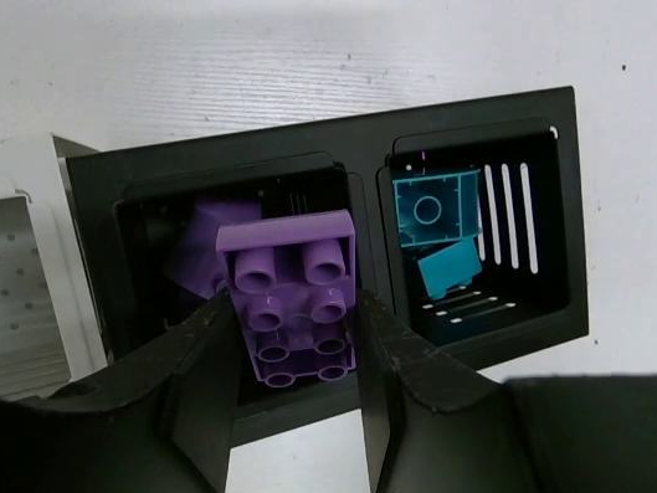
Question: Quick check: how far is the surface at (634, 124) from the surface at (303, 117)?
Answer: 25.9 centimetres.

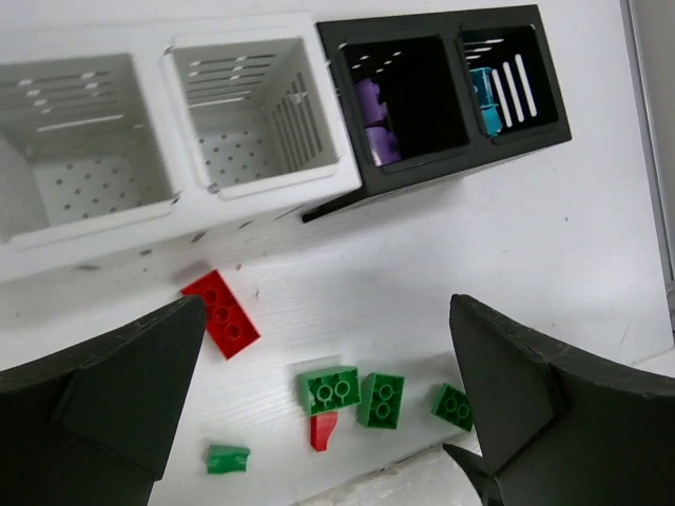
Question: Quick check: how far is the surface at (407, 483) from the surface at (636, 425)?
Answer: 38.1 centimetres.

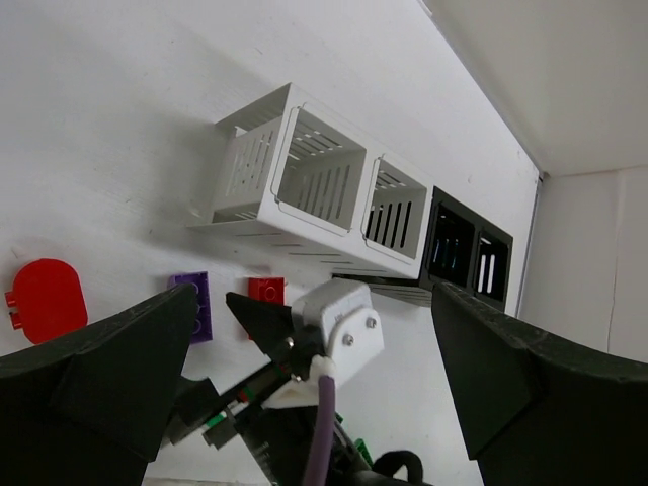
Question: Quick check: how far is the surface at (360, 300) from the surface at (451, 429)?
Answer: 55.2 centimetres.

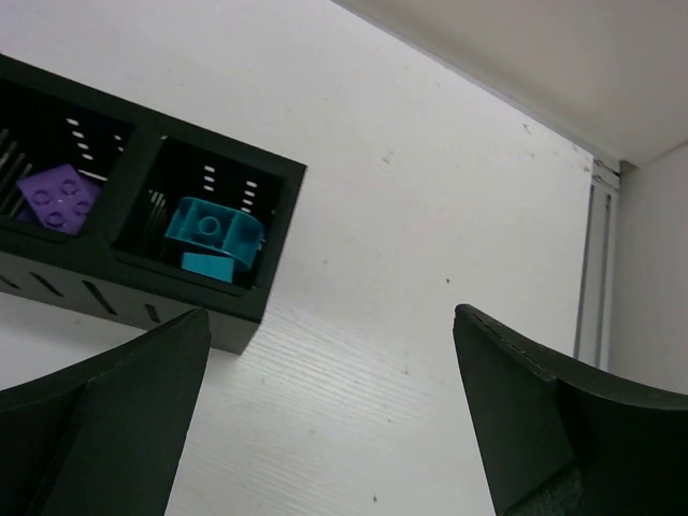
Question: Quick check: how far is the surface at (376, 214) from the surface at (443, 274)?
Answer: 9.1 centimetres.

